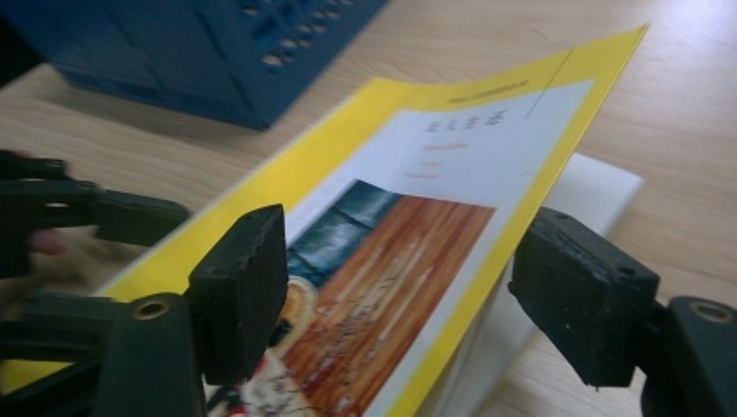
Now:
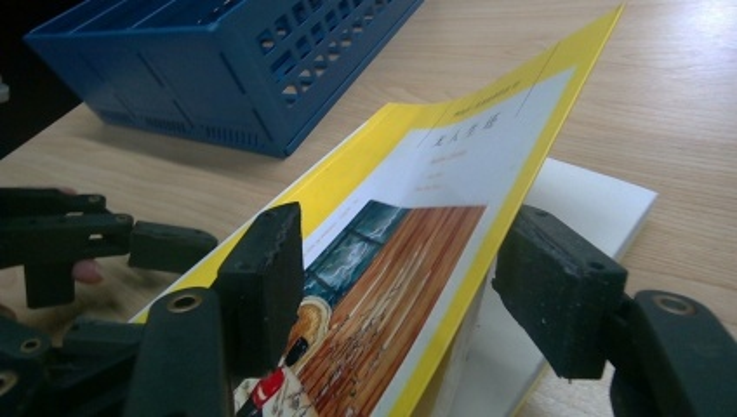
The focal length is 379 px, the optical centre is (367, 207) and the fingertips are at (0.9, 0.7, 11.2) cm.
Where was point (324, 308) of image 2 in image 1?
[308, 290]
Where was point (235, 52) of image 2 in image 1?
[216, 15]
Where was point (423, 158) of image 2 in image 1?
[414, 143]
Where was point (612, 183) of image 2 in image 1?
[598, 166]
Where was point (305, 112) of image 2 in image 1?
[288, 83]
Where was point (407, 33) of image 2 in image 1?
[397, 9]
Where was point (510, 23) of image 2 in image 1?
[502, 3]
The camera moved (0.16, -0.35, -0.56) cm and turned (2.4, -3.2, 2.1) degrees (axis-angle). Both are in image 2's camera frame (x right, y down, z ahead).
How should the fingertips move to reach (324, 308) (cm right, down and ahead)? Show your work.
In image 1: (308, 290)
Lens distortion: small
Corrected for the turn = (308, 290) rotated by (-2.4, 3.2, -2.1) degrees = (332, 308)
Disparity in x = 332 - 324 = 8 px, too small to triangulate
Depth ≈ 12.8 cm
Right of the camera = (x - centre x) * depth / focal length = (324 - 367) * 12.8 / 379 = -1.5 cm
Down from the camera = (y - centre y) * depth / focal length = (308 - 207) * 12.8 / 379 = 3.4 cm
From the fingertips = (right, down, depth) - fingertips = (-1.5, 3.4, 12.8) - (0.9, 0.7, 11.2) = (-2.4, 2.7, 1.6) cm
Is that point where the fingertips would close? no
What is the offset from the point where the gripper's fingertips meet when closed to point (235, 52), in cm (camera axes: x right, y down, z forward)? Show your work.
In image 1: (216, 15)
Lens distortion: small
Corrected for the turn = (216, 15) rotated by (-2.4, 3.2, -2.1) degrees = (236, 43)
Disparity in y = 43 - 52 = -9 px, too small to triangulate
Depth ≈ 20.1 cm
Right of the camera = (x - centre x) * depth / focal length = (235 - 367) * 20.1 / 379 = -7.0 cm
Down from the camera = (y - centre y) * depth / focal length = (52 - 207) * 20.1 / 379 = -8.2 cm
From the fingertips = (right, down, depth) - fingertips = (-7.0, -8.2, 20.1) - (0.9, 0.7, 11.2) = (-7.9, -8.9, 8.9) cm
Is that point where the fingertips would close? no
